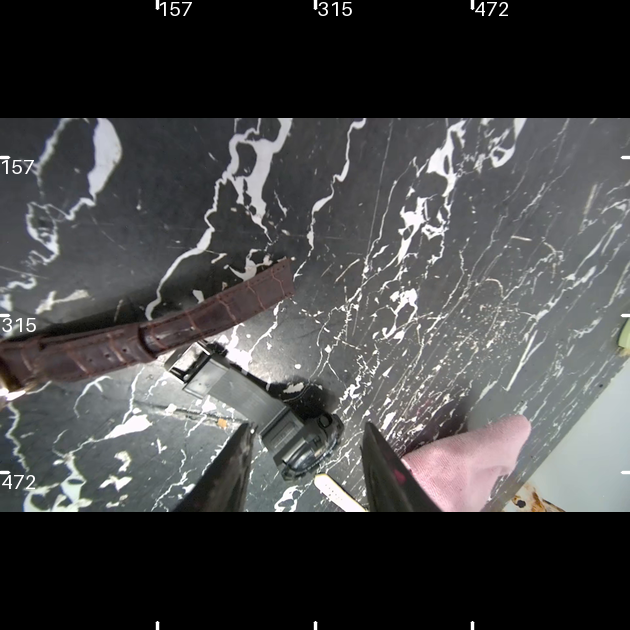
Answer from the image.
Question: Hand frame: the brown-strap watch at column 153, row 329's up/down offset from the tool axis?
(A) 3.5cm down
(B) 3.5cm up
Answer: B

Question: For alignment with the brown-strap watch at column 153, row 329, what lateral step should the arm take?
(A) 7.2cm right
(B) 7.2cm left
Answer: B

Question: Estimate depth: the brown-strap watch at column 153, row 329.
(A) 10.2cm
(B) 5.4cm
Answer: A

